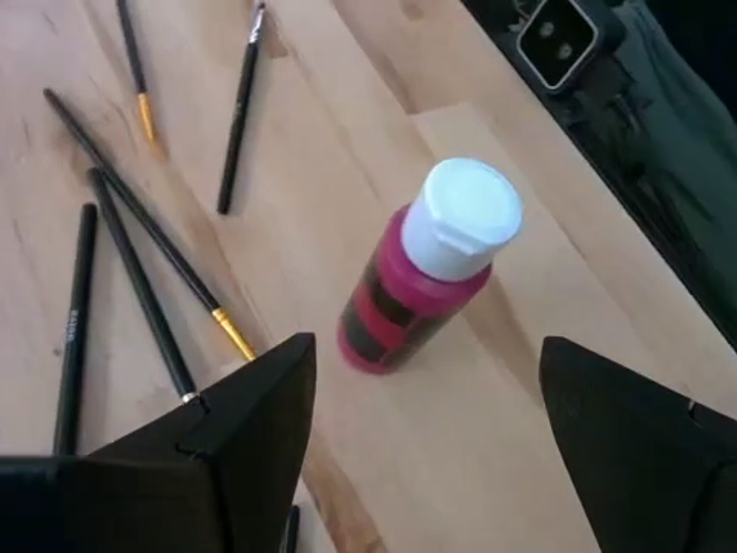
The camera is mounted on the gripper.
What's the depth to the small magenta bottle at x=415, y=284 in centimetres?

14.0 centimetres

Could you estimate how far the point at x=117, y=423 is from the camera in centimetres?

17.2 centimetres

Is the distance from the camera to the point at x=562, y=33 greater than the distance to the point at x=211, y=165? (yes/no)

yes

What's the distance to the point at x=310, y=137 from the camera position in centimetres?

25.0 centimetres

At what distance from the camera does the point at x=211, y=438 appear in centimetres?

6.4 centimetres

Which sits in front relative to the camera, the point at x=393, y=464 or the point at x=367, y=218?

the point at x=393, y=464

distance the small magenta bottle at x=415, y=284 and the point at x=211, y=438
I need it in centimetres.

8.4 centimetres

